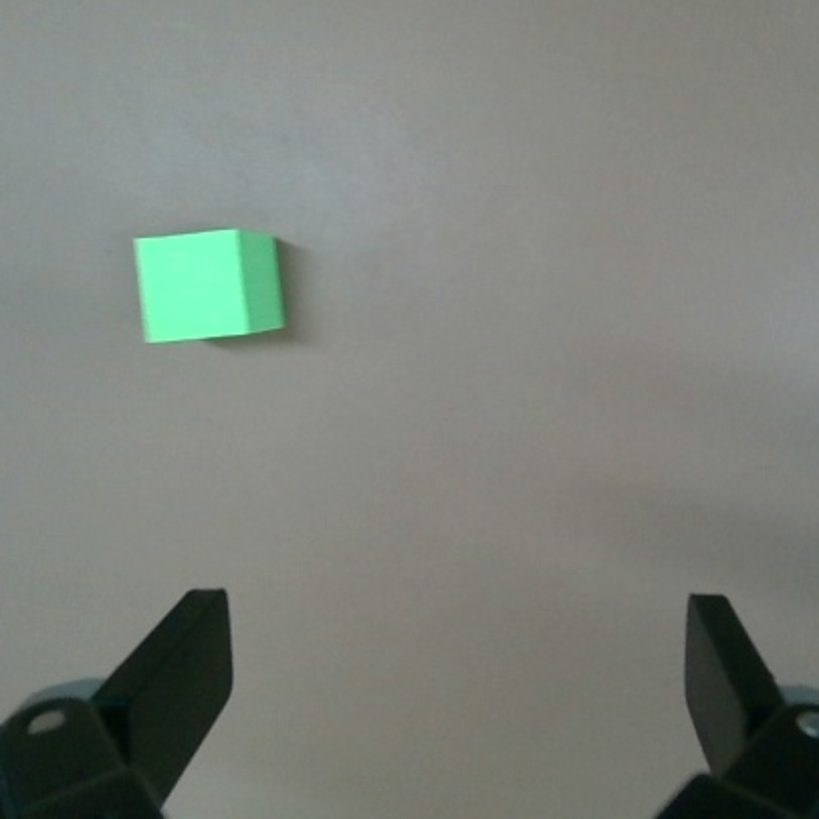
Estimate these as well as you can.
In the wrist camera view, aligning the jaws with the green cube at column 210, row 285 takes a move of 6.3 in left and 2.8 in up.
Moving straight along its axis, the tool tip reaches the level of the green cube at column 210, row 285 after 11.3 in.
